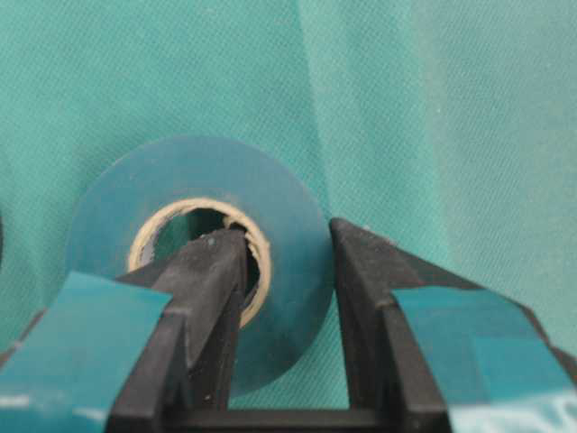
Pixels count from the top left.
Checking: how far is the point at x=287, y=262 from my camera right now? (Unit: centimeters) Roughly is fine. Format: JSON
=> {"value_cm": 15}
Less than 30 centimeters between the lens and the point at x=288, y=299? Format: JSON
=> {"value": true}
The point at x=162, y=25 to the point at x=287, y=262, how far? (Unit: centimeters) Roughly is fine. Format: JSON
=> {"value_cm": 8}
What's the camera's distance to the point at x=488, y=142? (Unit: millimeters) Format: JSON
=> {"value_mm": 170}
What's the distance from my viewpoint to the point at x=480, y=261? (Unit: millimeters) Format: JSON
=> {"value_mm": 172}
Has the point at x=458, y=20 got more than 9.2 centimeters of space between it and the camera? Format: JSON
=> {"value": true}
